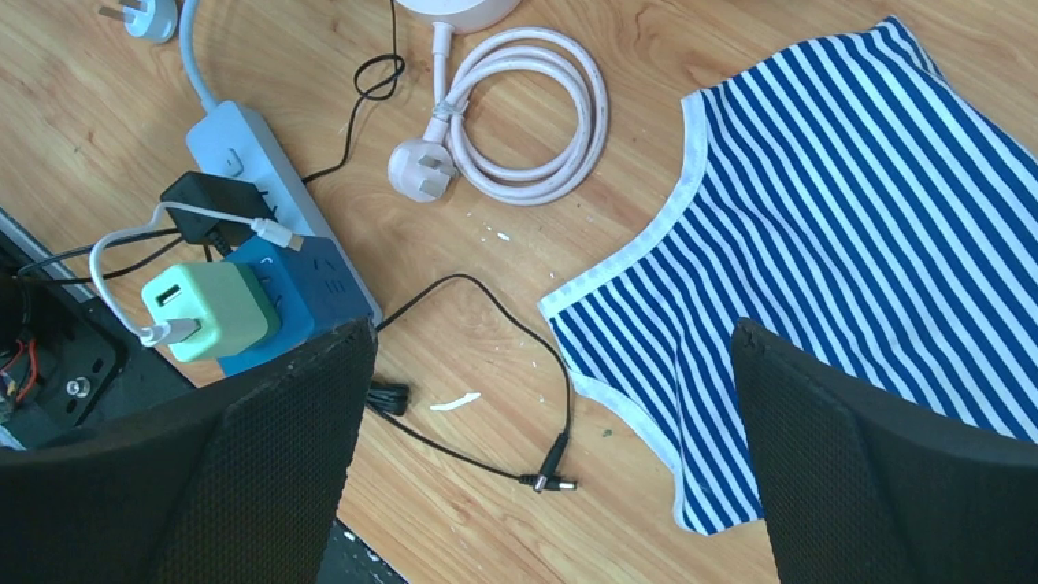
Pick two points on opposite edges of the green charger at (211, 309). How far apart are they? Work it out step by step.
Real size ~ 4.5 cm
Endpoints: (185, 263), (236, 353)
Size in the image = sqrt((236 - 185)**2 + (353 - 263)**2) = 103 px
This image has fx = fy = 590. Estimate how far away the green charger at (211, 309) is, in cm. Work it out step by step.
Depth = focal length * real size / size in the image = 590 * 4.5 / 103 = 25.8 cm
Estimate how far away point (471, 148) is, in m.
0.361
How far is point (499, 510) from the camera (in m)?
0.357
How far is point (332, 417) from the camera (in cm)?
12.2
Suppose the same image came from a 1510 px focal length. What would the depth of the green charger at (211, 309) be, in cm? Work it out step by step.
Depth = focal length * real size / size in the image = 1510 * 4.5 / 103 = 66.0 cm
